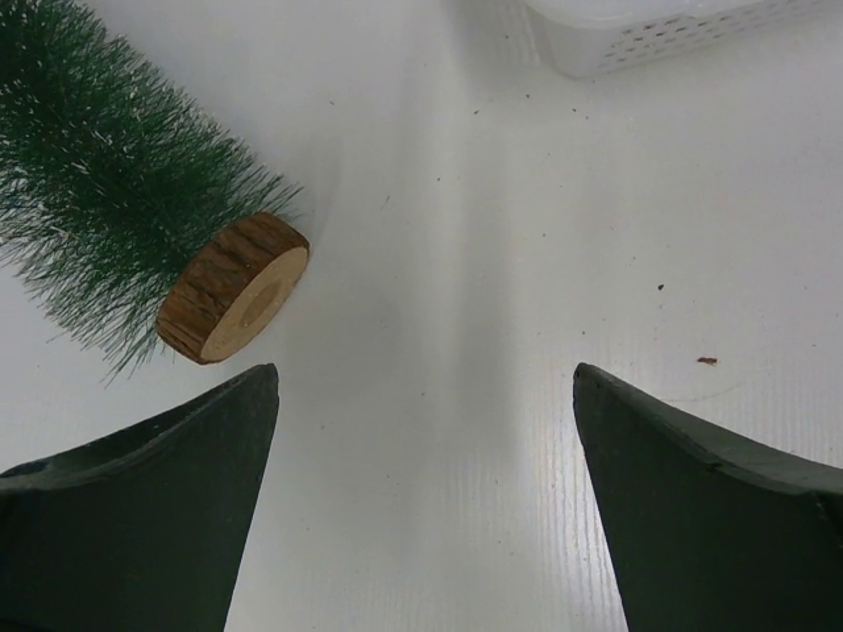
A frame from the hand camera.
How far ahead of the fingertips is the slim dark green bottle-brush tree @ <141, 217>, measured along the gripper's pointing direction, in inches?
Something like 5.4 in.
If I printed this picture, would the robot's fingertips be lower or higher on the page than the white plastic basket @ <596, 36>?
In the picture, the robot's fingertips appear lower than the white plastic basket @ <596, 36>.
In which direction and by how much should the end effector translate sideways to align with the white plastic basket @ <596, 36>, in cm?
Just about 7.1 cm to the right.
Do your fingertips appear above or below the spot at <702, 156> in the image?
The fingertips appear below the spot at <702, 156> in the image.
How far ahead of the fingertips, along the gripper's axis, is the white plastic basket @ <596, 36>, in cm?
Something like 14.2 cm.
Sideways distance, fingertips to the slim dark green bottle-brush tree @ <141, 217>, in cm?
Something like 15.5 cm to the left.
